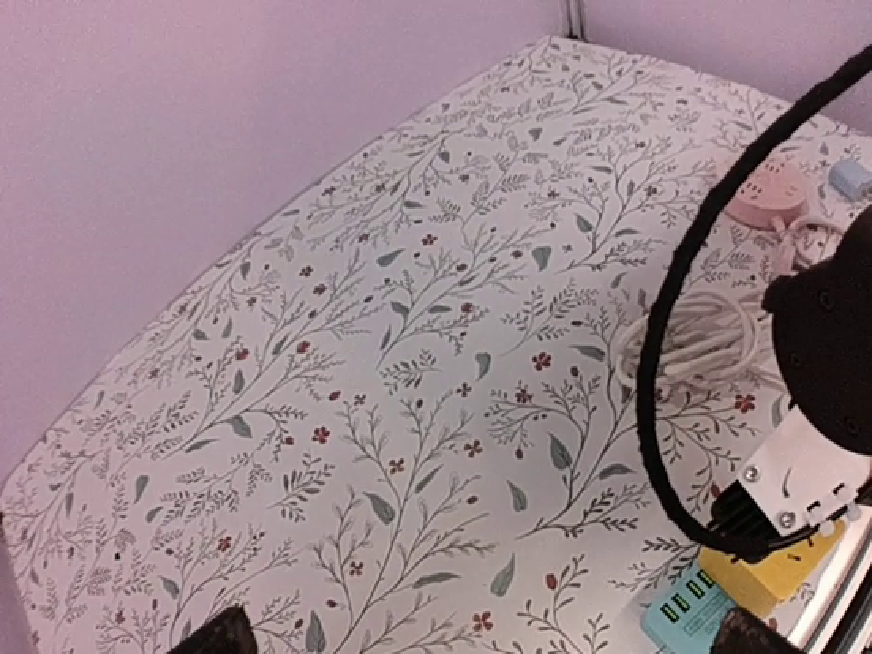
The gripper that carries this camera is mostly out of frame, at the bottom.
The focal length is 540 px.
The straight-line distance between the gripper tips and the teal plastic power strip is 24.7 cm.
